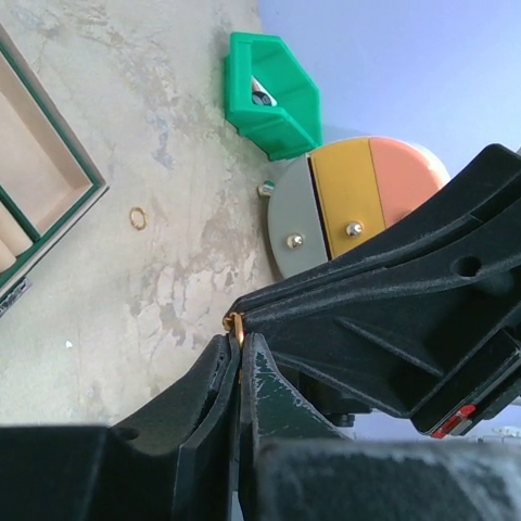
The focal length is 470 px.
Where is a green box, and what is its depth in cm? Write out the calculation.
Location: (282, 127)
Opposite edges: (268, 35), (276, 160)
Apparent span = sqrt((276 - 268)**2 + (160 - 35)**2) = 125 px
True span ~ 17.7 cm
Depth = focal length * true span / apparent span = 470 * 17.7 / 125 = 66.6 cm
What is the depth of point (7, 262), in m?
0.27
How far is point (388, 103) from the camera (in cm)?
74.2
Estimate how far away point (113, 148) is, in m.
0.43
